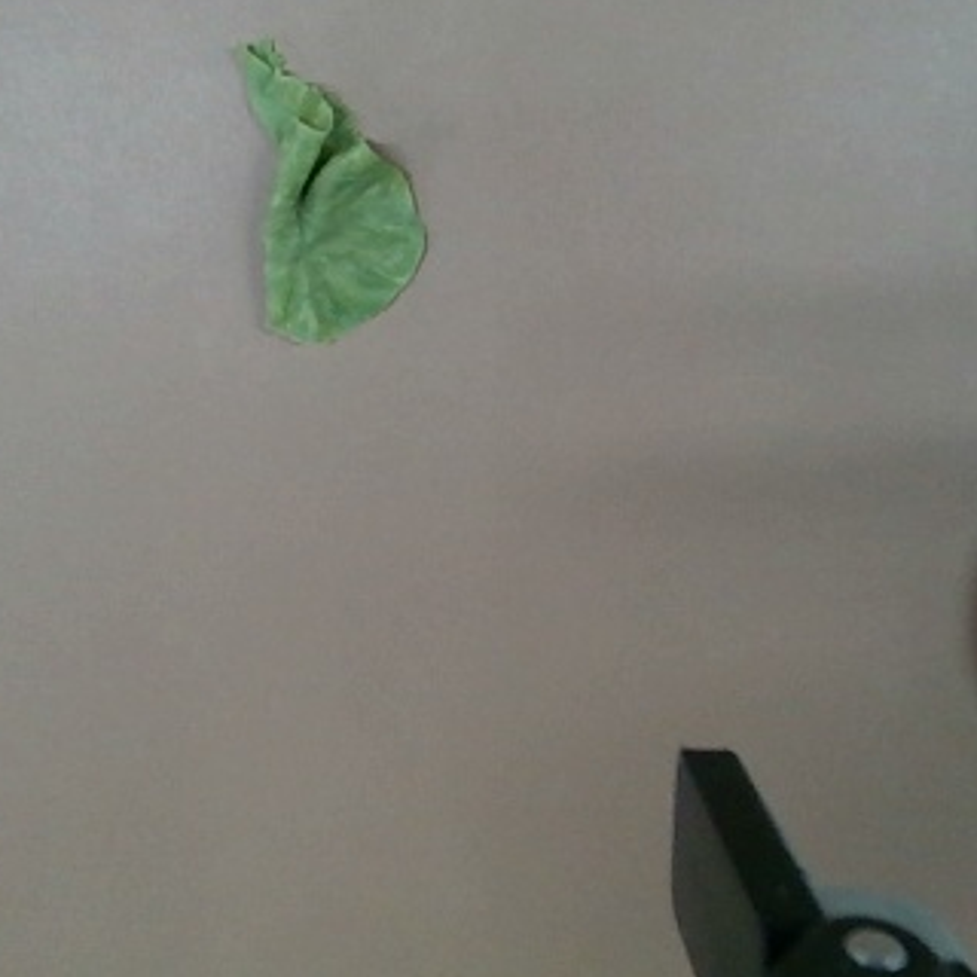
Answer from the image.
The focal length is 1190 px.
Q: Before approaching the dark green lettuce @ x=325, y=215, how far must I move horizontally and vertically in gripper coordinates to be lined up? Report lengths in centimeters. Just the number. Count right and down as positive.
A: (-2.9, -9.7)
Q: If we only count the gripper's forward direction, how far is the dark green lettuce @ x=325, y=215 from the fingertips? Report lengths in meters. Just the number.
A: 0.425
